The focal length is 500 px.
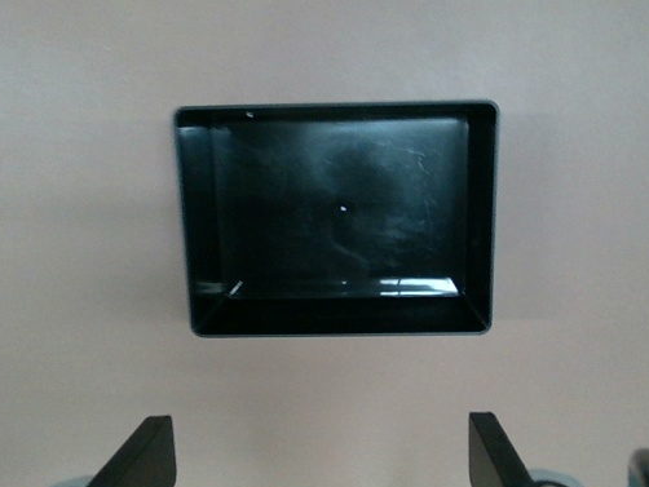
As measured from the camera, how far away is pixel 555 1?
1.753ft

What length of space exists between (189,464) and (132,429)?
92mm

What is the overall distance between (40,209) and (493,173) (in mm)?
548

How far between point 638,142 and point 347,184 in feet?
1.13

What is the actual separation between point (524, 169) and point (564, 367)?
262mm

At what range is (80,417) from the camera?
0.70 meters

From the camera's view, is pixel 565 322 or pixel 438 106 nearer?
pixel 438 106

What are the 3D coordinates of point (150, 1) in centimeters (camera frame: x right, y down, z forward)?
(-19.8, -27.6, 57.7)

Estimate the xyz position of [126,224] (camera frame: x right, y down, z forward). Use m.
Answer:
(-0.247, -0.024, 0.640)

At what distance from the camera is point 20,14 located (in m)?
0.59

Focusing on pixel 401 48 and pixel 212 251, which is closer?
pixel 401 48

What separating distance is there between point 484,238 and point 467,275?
7.6 centimetres

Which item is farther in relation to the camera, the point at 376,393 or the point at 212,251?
the point at 376,393

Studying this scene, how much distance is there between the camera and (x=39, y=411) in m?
0.71

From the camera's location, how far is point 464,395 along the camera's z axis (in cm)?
64.6

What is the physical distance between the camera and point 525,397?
0.64 m

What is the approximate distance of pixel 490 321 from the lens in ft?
1.70

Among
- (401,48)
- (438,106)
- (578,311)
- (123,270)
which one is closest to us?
(438,106)

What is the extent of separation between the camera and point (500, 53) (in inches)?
21.73

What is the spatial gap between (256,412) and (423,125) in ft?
1.42

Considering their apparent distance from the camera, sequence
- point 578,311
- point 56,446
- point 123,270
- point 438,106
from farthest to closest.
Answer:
point 56,446, point 123,270, point 578,311, point 438,106

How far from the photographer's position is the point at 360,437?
0.67 m

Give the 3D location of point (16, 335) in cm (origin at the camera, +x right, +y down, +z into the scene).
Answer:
(-40.9, 12.2, 68.7)
